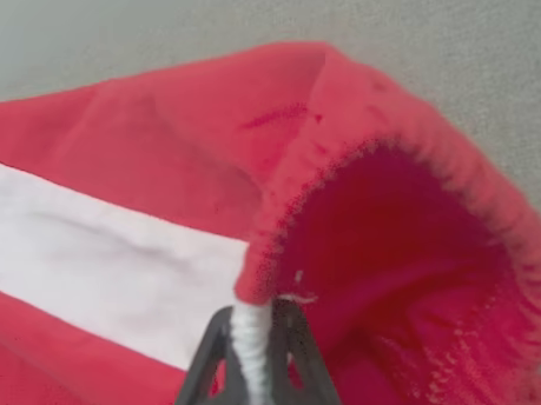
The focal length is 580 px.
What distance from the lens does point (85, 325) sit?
15.2 cm

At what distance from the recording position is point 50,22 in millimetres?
768

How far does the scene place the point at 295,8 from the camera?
0.950 ft

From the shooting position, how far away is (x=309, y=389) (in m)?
0.080

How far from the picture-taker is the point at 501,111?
0.603 ft

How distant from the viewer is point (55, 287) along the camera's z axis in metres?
0.162

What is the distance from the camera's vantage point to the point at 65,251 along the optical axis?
0.547 feet

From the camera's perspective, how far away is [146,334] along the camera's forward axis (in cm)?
14.3
